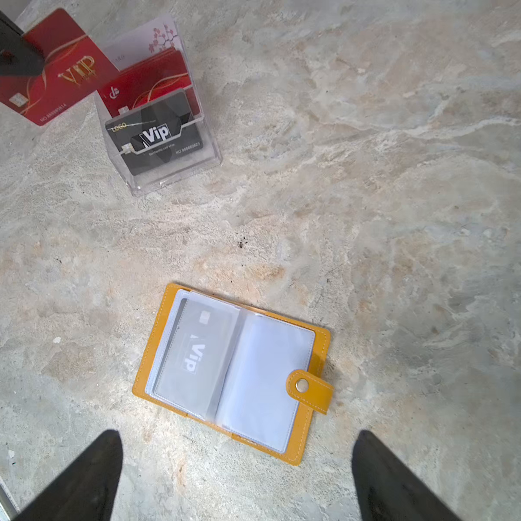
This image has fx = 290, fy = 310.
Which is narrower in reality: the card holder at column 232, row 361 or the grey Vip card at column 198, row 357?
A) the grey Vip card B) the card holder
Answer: A)
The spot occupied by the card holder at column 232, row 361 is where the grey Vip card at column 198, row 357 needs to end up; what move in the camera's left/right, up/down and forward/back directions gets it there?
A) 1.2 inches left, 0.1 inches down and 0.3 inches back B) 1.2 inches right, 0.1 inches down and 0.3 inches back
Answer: B)
